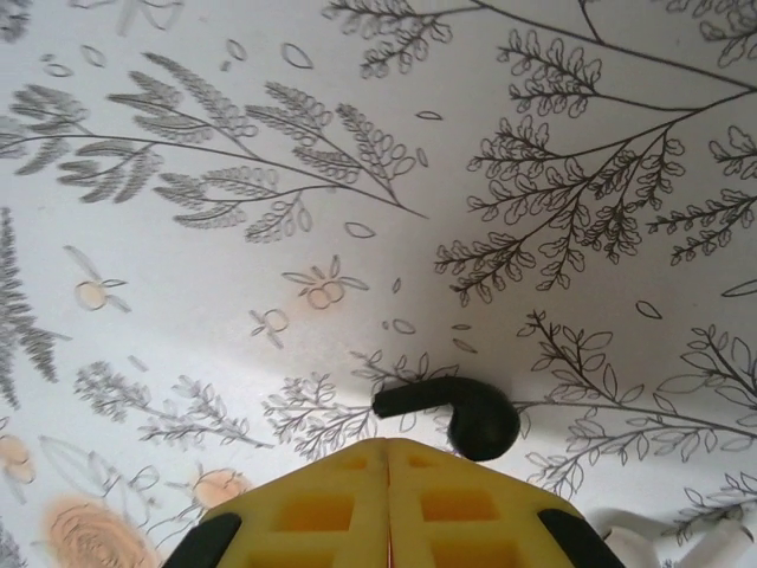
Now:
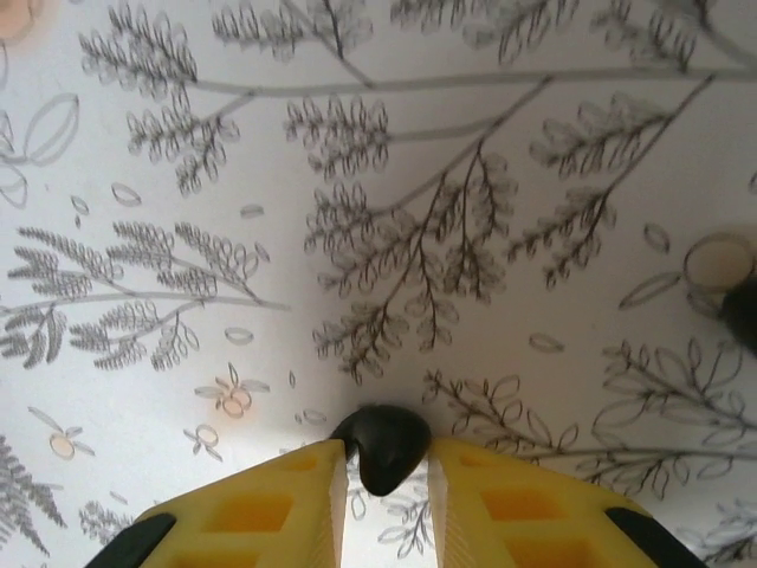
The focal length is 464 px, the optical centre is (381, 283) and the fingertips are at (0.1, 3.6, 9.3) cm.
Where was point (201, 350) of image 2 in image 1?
[310, 234]
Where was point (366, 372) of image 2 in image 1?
[475, 296]
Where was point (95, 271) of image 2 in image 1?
[221, 124]
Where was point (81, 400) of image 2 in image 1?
[138, 252]
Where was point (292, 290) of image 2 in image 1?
[437, 202]
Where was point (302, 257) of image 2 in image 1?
[461, 174]
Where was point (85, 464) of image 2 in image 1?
[112, 320]
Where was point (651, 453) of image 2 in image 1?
[693, 422]
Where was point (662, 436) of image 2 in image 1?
[709, 409]
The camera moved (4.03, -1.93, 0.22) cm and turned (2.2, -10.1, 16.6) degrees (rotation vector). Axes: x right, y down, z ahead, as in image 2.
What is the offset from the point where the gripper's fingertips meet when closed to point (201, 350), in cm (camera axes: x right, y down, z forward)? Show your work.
In image 1: (310, 234)
Lens distortion: small
Without the rotation = (310, 234) rotated by (-2.2, 10.1, -16.6) degrees = (383, 263)
Disparity in x = 383 - 201 = 182 px
Pixels from centre = 383 - 381 = 2 px
Depth = (focal length · move right - pixels from centre · move ahead) / disparity = (464 · 4.03 - 2 · 0.22) / 182 = (1869.92 - 0.44) / 182 = 1869.48 / 182 = 10.3 cm
Right of the camera = (x - centre x) · depth / focal length = (201 - 381) · 10.3 / 464 = -4.0 cm
Down from the camera = (y - centre y) · depth / focal length = (350 - 283) · 10.3 / 464 = 1.5 cm
Offset = (right, down, depth) - fingertips = (-4.0, 1.5, 10.3) - (0.1, 3.6, 9.3) = (-4.1, -2.1, 1.0) cm
Would closing now pinch that exact spot? no
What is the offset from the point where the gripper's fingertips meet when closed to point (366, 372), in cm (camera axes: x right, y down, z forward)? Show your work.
In image 1: (475, 296)
Lens distortion: small
Without the rotation = (475, 296) rotated by (-2.2, 10.1, -16.6) degrees = (566, 274)
Disparity in x = 566 - 366 = 200 px
Pixels from centre = 566 - 381 = 185 px
Depth = (focal length · move right - pixels from centre · move ahead) / disparity = (464 · 4.03 - 185 · 0.22) / 200 = (1869.92 - 40.7) / 200 = 1829.22 / 200 = 9.1 cm
Right of the camera = (x - centre x) · depth / focal length = (366 - 381) · 9.1 / 464 = -0.3 cm
Down from the camera = (y - centre y) · depth / focal length = (372 - 283) · 9.1 / 464 = 1.7 cm
Offset = (right, down, depth) - fingertips = (-0.3, 1.7, 9.1) - (0.1, 3.6, 9.3) = (-0.4, -1.9, -0.2) cm
Would closing now pinch that exact spot? maybe
